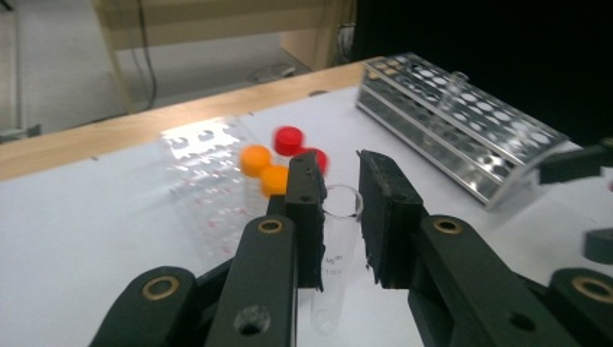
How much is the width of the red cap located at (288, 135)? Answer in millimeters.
17 mm
